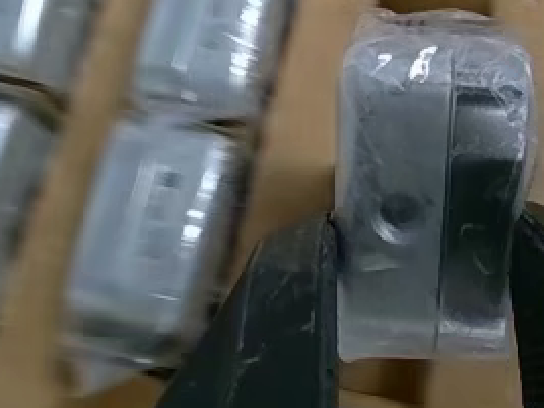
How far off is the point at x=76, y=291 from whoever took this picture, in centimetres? It's about 14.9 centimetres away.
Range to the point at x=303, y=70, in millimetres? I'd say 167 millimetres.
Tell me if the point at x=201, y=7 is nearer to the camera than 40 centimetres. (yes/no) yes
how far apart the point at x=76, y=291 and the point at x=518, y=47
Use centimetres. It's about 9.1 centimetres.
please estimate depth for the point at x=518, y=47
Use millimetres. 96 millimetres, roughly.
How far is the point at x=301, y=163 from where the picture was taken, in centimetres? Looks like 16.0 centimetres.
